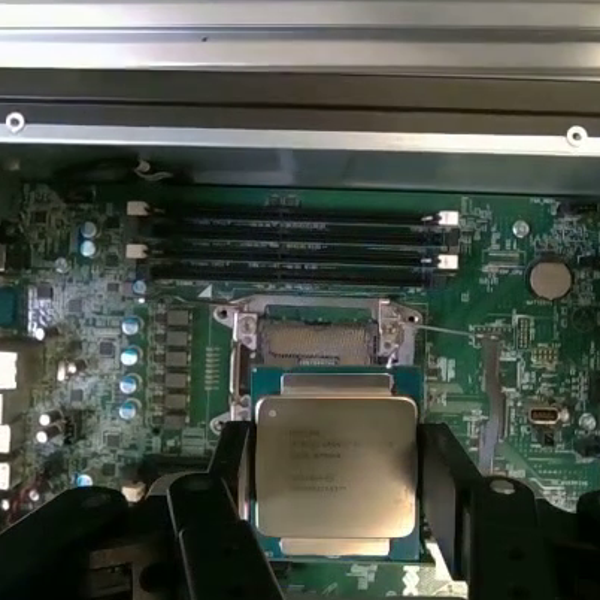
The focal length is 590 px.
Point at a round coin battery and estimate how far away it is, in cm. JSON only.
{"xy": [548, 281], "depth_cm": 28.6}
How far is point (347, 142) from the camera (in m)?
0.14
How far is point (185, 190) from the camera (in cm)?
29.6
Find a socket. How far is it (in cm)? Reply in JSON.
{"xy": [315, 335], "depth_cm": 28.8}
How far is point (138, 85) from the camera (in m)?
0.14
